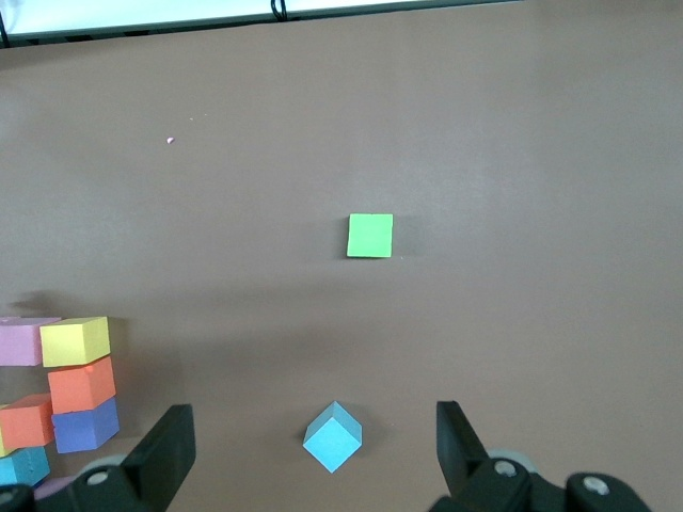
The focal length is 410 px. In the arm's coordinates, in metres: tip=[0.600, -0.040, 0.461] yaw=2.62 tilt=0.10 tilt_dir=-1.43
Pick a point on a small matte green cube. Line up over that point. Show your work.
Small matte green cube: pixel (368, 228)
Where the gripper would land: (352, 284)
Error right in the picture ≈ 0.025 m
Error up in the picture ≈ 0.083 m
Picture right, in the arm's axes = (cos(yaw), sin(yaw)) = (cos(2.62), sin(2.62)) = (-0.867, 0.498)
Picture up, in the arm's axes = (-sin(yaw), cos(yaw)) = (-0.498, -0.867)
Move = error right × picture right + error up × picture up = 0.025 × (-0.867, 0.498) + 0.083 × (-0.498, -0.867) = (-0.063, -0.060) m
Target = tip + move = (0.600, -0.040) + (-0.063, -0.060) = (0.537, -0.100) m
Distance to move = √((-0.063)² + (-0.060)²) = 0.087 m
Already lined up (within 0.02 m)? 0.087 ≥ 0.02, so no
